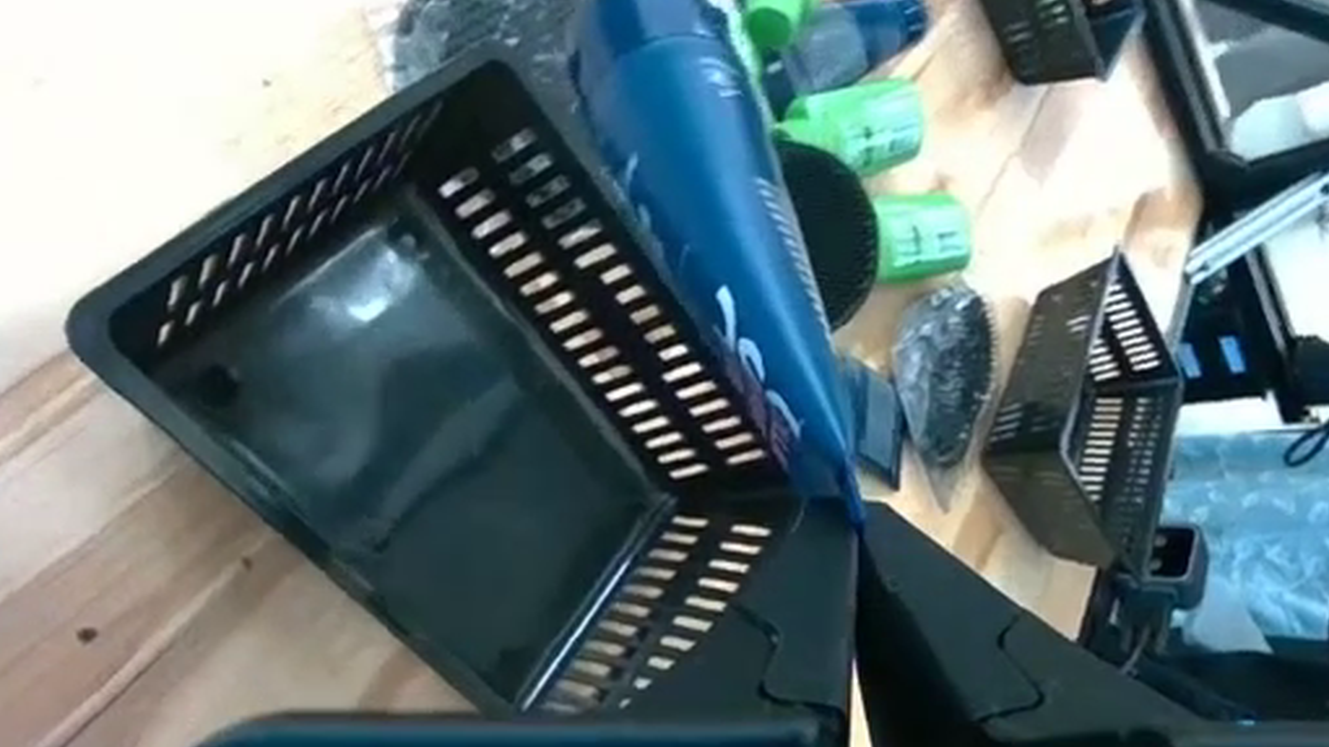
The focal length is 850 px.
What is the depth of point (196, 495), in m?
0.19
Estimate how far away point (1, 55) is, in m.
0.17
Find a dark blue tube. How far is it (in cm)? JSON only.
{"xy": [667, 97], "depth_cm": 11.7}
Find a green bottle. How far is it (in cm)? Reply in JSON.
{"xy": [921, 217], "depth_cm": 37.8}
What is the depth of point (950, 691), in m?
0.06
